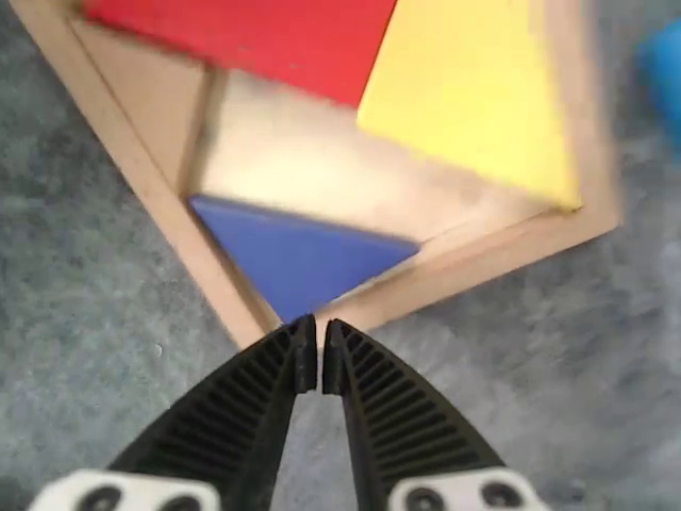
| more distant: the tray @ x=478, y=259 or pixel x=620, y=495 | pixel x=620, y=495 |
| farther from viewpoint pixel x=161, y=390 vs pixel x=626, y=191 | pixel x=161, y=390 |
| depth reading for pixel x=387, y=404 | 3.7 inches |
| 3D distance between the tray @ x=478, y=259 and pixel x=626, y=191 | 1.9 inches |
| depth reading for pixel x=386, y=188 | 5.4 inches |
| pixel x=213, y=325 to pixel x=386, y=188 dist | 2.9 inches |
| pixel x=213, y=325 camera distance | 6.4 inches |
